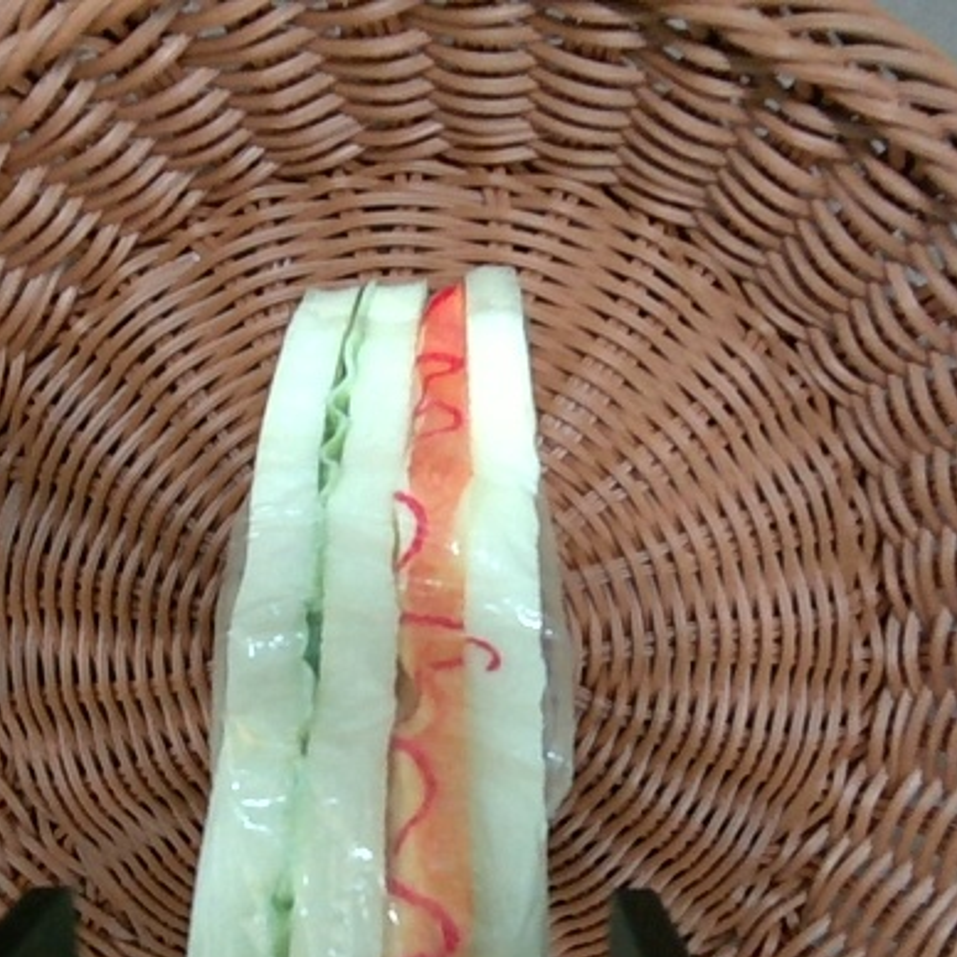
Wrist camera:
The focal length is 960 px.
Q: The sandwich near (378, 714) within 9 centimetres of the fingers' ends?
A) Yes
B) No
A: A)
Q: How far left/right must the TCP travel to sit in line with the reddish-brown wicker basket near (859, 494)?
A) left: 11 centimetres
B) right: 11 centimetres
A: B)
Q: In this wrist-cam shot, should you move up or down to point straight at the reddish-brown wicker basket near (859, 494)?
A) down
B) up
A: B)
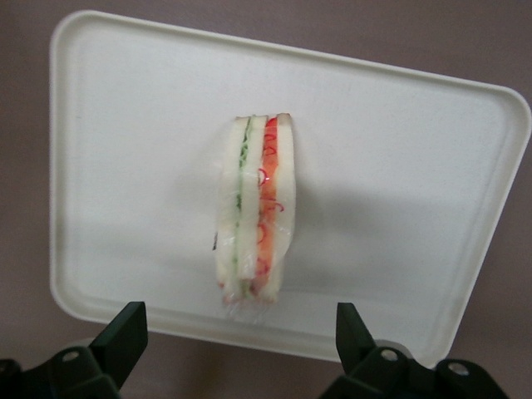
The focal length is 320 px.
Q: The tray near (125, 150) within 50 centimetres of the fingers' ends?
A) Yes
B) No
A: A)
